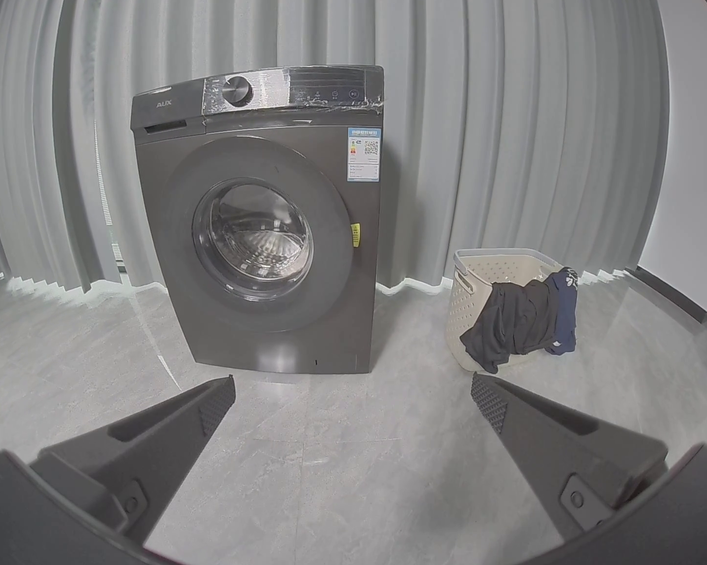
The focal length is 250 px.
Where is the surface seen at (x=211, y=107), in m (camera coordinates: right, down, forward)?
(-0.293, -0.352, 0.400)

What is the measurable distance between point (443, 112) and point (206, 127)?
0.915 meters

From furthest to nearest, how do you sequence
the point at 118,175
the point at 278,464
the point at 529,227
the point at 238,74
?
the point at 529,227, the point at 118,175, the point at 278,464, the point at 238,74

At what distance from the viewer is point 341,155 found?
1.557 ft

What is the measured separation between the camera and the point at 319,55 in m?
0.747

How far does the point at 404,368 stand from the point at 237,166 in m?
0.775

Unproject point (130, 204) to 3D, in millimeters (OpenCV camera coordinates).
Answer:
(-1124, -360, 967)

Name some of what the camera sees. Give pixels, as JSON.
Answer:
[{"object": "round screw", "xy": [131, 500]}]

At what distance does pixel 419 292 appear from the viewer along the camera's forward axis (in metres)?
1.267

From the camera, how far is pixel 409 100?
32.41 inches

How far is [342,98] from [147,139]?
0.463 meters

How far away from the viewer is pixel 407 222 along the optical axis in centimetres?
111.4

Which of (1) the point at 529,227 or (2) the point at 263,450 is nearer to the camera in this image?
(2) the point at 263,450

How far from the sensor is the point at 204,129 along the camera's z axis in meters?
0.426

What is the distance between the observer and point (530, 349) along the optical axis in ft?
2.236

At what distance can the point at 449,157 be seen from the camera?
3.140 ft

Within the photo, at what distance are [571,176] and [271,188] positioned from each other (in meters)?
1.507

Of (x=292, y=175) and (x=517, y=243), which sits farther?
(x=517, y=243)
